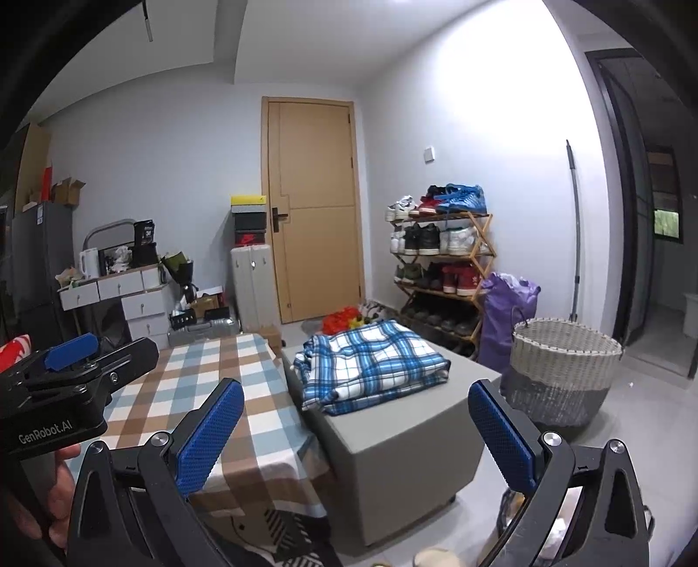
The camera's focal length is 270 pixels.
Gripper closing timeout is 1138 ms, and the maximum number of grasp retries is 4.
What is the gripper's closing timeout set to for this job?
1138 ms

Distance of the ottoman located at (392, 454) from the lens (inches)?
14.5 inches

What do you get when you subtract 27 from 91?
64

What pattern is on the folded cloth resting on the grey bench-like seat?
Blue and white plaid

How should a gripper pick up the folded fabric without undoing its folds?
Grip through all the layers gently, lift slowly and keep it level.

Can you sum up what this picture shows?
A wide-angle view of a white-walled room with gripper jaws in the foreground, a checked tablecloth, a folded plaid cloth on a grey seat, a rack of shoes, a woven basket and a closed wooden door.

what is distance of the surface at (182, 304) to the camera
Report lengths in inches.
60.0 inches

